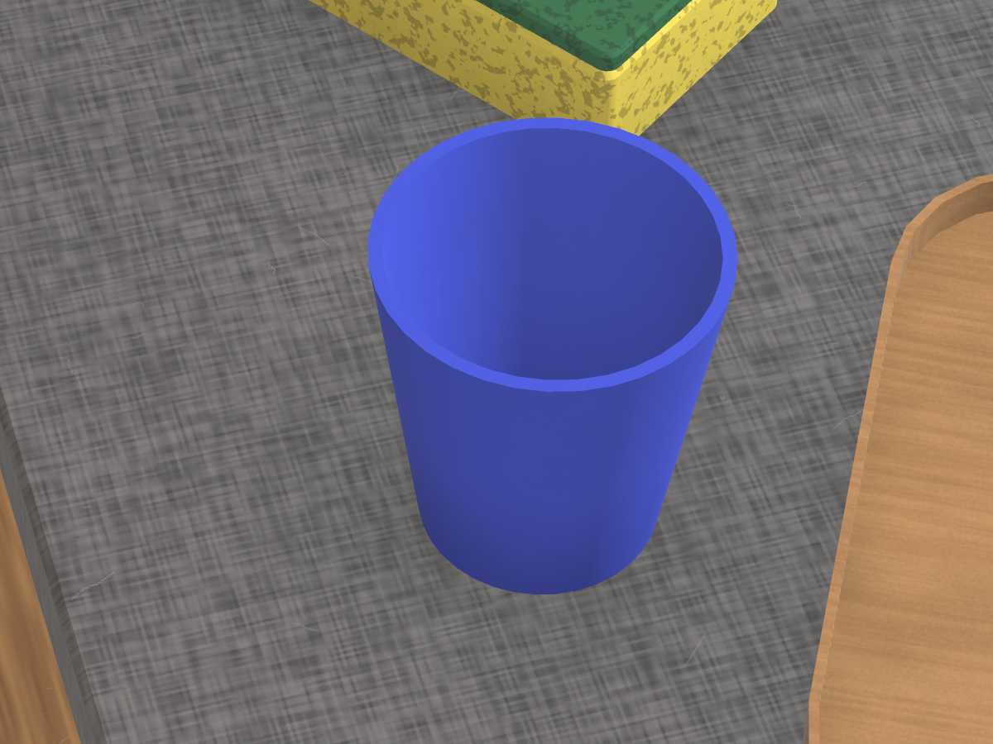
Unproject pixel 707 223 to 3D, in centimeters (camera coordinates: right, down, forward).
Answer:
(4.3, -3.0, 81.6)

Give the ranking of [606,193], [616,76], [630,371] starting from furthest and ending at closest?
[616,76] > [606,193] > [630,371]

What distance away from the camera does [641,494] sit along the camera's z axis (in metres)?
0.830

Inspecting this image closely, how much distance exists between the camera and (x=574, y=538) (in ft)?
2.728

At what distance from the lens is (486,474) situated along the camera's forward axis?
81.3 cm

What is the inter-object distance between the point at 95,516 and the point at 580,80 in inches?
5.99

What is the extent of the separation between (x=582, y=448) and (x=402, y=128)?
6.26 inches

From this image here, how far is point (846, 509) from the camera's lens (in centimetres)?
85.0

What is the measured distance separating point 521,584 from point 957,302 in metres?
0.128

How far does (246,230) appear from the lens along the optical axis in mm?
915

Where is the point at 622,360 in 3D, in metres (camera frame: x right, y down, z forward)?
(0.027, -0.003, 0.861)

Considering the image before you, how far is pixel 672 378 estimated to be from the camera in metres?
0.794

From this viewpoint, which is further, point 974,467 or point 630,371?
point 974,467

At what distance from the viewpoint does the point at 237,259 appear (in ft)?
2.983

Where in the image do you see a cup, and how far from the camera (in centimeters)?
(548,301), 85.9 centimeters

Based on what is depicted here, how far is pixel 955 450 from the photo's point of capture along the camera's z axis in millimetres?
875

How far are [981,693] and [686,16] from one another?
0.600 ft
